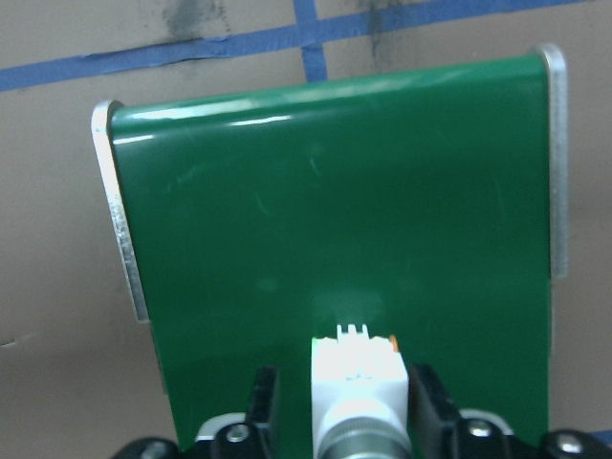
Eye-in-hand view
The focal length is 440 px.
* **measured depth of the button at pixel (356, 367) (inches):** 5.8
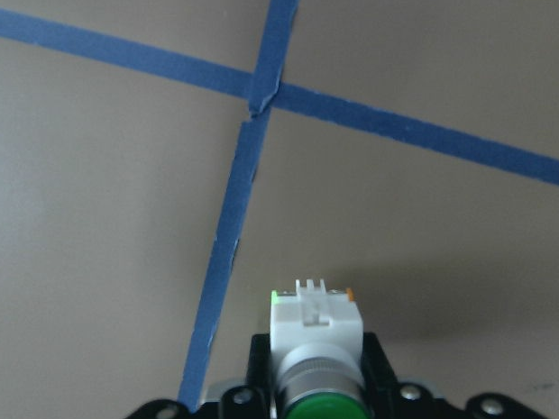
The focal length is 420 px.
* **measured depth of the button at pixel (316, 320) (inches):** 5.6
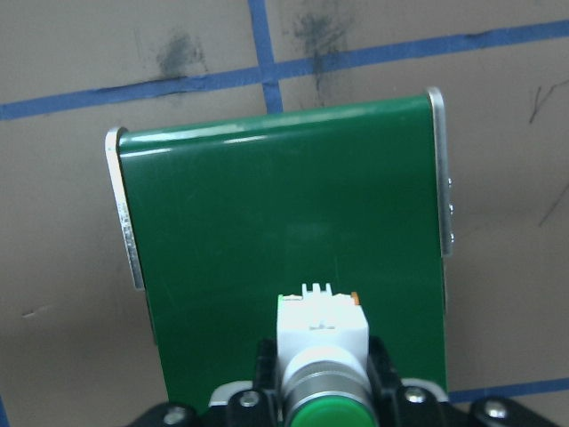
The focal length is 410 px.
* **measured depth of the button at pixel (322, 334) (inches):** 5.4
